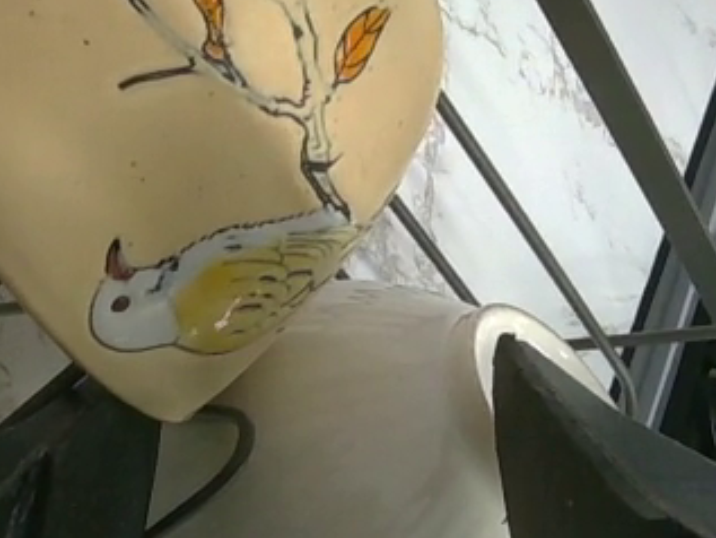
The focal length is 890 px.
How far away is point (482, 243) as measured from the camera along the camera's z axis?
34.1cm

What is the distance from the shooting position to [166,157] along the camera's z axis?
0.101m

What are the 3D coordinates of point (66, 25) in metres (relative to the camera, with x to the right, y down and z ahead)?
(-0.031, -0.026, 0.092)

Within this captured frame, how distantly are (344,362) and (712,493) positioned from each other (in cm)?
8.4

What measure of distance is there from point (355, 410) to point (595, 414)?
0.055m

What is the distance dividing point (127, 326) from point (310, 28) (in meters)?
0.042

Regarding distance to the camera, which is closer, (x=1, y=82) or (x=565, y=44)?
(x=1, y=82)

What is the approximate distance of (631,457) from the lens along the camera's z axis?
9.5 centimetres

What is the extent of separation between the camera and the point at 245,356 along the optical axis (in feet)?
0.399

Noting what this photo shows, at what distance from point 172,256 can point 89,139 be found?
0.017 meters

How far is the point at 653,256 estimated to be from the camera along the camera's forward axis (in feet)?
1.466

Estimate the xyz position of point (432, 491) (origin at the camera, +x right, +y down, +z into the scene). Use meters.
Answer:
(0.012, 0.036, 0.146)

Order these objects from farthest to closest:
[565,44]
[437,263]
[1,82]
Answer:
1. [437,263]
2. [565,44]
3. [1,82]

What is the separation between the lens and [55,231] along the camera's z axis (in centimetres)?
9.5

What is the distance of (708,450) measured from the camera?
0.441 m

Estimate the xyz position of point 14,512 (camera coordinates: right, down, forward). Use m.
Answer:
(-0.033, 0.023, 0.083)

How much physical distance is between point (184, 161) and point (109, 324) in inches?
0.82

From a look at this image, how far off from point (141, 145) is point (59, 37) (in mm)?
14

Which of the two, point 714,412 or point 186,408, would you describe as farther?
point 714,412

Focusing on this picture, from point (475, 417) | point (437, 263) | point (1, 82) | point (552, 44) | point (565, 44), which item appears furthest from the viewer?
point (552, 44)

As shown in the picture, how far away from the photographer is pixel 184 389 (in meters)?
0.115

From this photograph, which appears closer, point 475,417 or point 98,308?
point 98,308

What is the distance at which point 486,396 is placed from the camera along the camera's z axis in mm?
154
